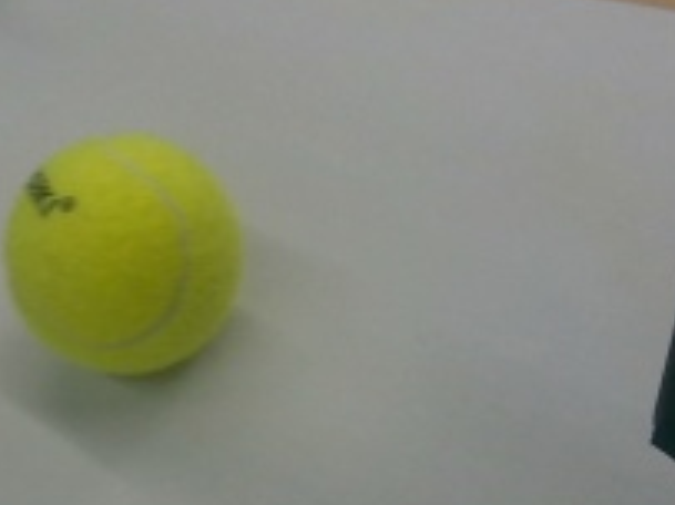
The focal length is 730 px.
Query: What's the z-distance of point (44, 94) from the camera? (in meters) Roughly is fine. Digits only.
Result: 0.33
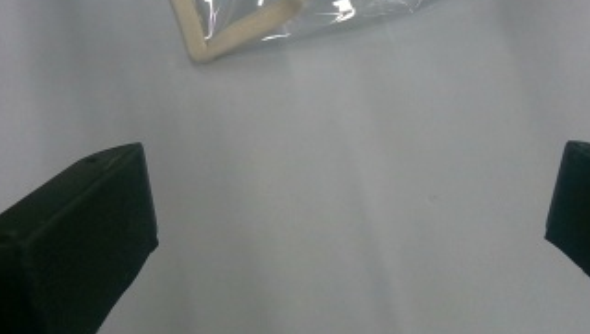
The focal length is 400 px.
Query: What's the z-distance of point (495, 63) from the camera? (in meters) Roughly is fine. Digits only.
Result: 0.22
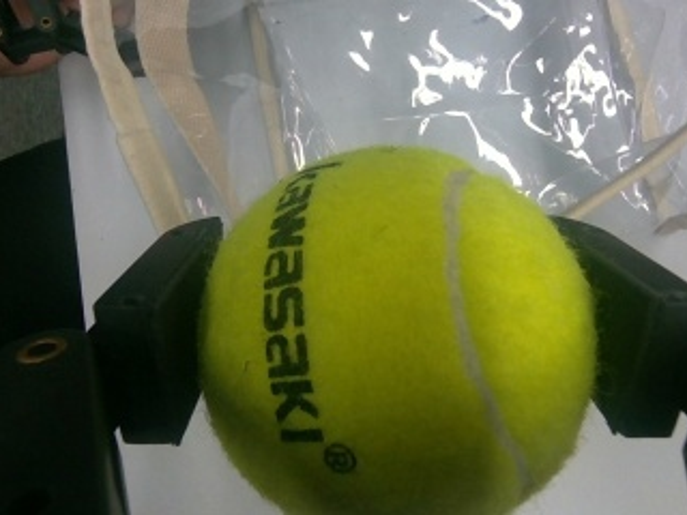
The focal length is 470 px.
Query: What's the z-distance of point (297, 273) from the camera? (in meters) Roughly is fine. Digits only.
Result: 0.07
